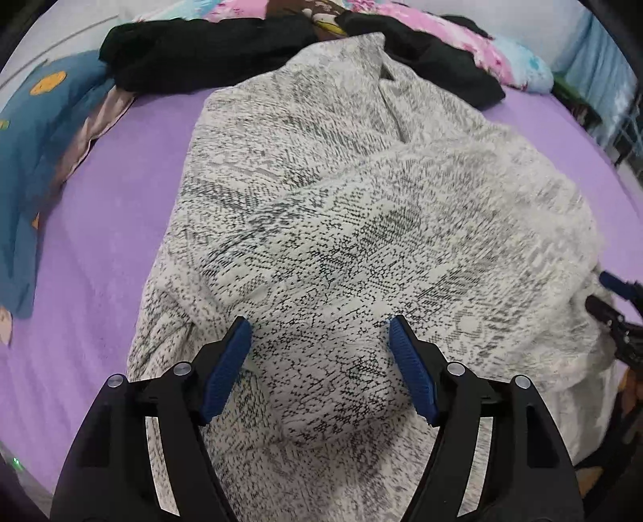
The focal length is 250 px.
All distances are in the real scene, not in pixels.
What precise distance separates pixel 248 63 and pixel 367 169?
14.45 inches

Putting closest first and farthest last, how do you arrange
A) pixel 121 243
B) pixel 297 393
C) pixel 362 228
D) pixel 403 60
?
pixel 297 393
pixel 362 228
pixel 121 243
pixel 403 60

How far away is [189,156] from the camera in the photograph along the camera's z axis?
0.19 meters

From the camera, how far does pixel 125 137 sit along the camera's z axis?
0.28 metres

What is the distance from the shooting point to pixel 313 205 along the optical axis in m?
0.14

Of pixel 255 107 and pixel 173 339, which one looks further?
pixel 255 107

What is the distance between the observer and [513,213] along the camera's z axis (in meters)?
0.15

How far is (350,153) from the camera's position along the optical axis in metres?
0.20

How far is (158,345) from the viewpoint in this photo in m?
0.13

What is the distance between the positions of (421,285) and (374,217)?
0.05m

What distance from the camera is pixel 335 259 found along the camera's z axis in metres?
0.13

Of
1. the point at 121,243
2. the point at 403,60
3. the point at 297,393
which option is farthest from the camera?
the point at 403,60

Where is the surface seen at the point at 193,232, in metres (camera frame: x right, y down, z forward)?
(-0.083, -0.021, 0.155)

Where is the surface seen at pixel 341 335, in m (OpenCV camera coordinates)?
(0.012, 0.035, 0.118)

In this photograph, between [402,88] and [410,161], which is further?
[402,88]

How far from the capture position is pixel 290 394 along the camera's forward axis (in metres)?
0.11

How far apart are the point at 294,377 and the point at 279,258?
60 millimetres

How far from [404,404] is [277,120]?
23.7cm

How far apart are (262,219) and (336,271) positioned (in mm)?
49

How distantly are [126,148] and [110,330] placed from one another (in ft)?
0.91

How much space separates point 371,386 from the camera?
0.11 meters

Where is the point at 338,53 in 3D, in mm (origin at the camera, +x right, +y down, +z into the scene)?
(31, -293, 257)

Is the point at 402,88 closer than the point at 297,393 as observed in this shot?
No
